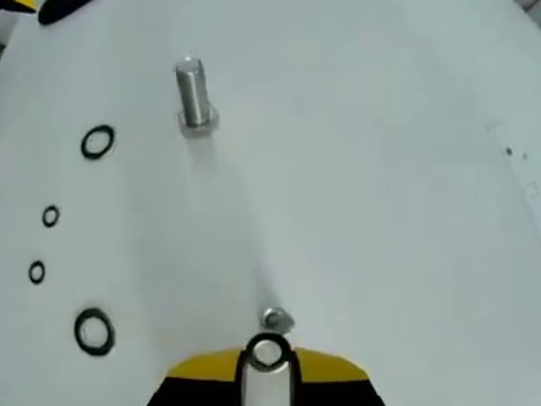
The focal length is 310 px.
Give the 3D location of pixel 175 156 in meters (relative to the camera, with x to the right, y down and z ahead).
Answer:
(-0.075, -0.037, 0.231)

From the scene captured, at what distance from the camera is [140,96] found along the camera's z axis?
0.825 feet

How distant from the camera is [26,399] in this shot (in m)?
0.145

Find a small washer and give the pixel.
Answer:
[266, 337]

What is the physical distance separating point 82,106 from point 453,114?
14.96 inches

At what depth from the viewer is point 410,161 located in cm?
25.1

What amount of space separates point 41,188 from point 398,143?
1.047 ft

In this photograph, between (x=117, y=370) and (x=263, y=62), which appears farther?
(x=263, y=62)

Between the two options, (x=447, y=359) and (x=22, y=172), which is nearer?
(x=447, y=359)

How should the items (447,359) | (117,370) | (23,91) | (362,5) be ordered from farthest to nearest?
(362,5), (23,91), (447,359), (117,370)

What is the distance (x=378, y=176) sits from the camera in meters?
0.241

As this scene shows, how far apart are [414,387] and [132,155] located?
28.7 cm

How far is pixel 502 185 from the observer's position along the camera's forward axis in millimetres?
256

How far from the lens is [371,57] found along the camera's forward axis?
0.298 metres

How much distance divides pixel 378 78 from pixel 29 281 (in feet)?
1.220

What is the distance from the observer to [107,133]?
234 mm

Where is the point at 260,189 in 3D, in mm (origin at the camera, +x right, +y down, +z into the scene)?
(-7, -10, 227)

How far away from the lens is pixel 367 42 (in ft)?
1.010
